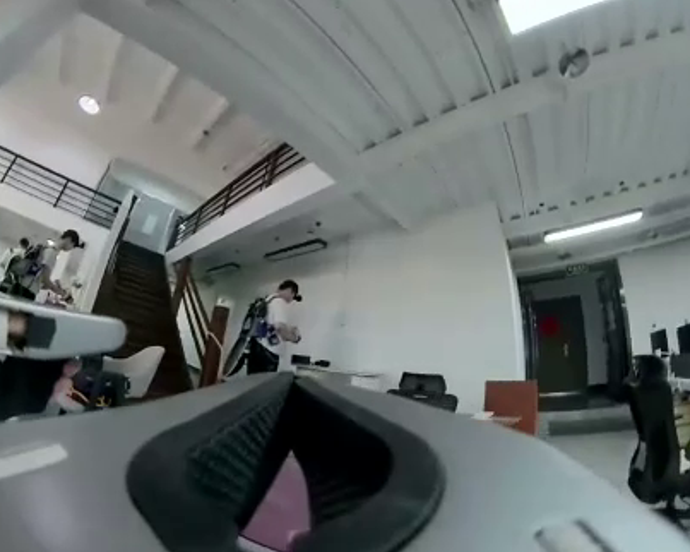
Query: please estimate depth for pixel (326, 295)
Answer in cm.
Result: 364.8 cm
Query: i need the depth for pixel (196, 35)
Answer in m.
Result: 0.946 m
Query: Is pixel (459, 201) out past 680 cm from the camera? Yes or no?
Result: no
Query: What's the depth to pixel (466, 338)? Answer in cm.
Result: 246.7 cm
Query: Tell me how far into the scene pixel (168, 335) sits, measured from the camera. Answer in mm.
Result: 3374 mm
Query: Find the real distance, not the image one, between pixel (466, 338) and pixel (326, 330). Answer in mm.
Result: 1756 mm
